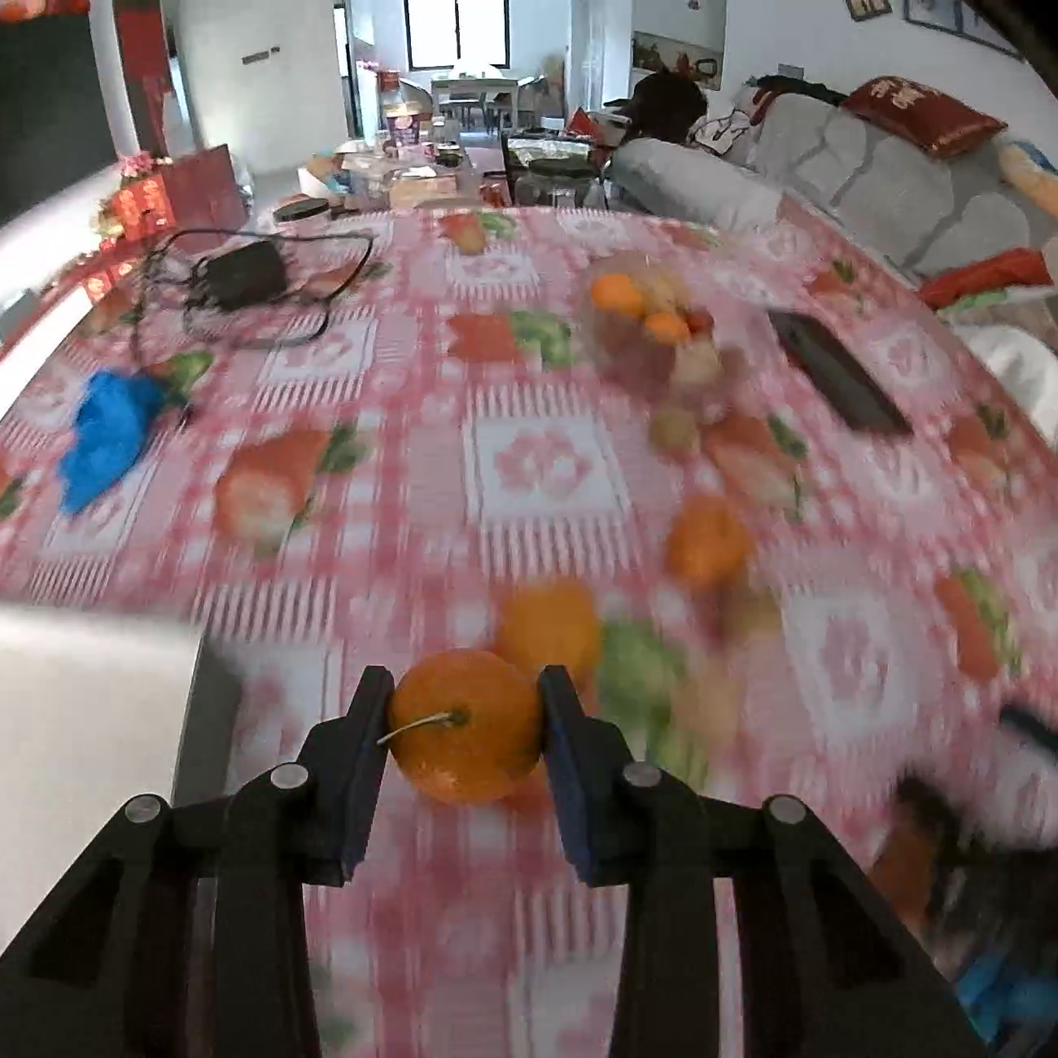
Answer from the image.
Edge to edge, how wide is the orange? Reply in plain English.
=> The real-world width of the orange is close to 31 millimeters.
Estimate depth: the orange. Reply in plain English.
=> In camera coordinates, the orange has a depth of 89 millimeters.
